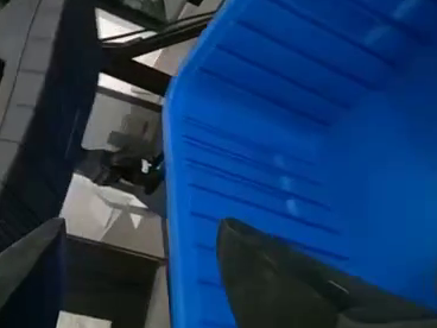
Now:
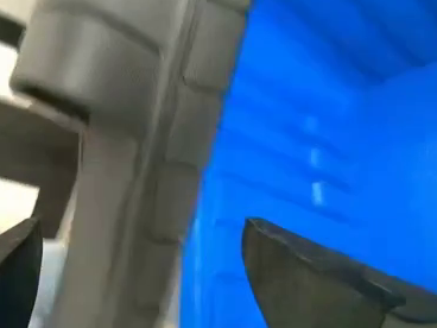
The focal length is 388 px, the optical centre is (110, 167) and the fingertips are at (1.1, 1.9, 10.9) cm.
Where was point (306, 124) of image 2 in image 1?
[278, 161]
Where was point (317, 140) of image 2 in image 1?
[290, 173]
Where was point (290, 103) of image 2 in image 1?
[259, 148]
